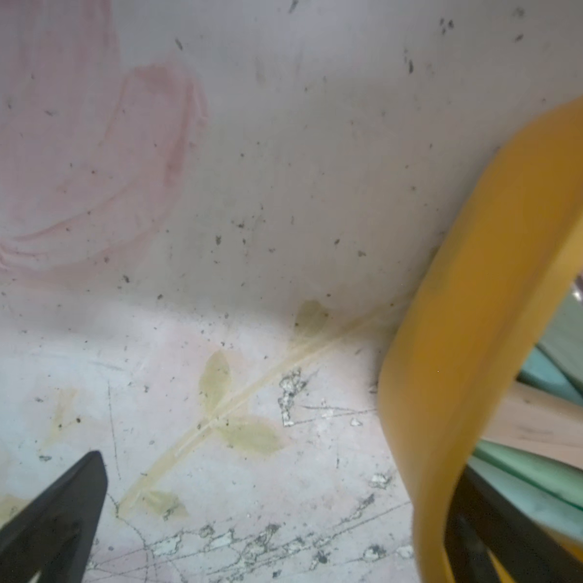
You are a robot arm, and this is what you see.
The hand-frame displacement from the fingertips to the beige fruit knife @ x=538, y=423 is 86 mm right, 4 mm up and 12 mm forward.
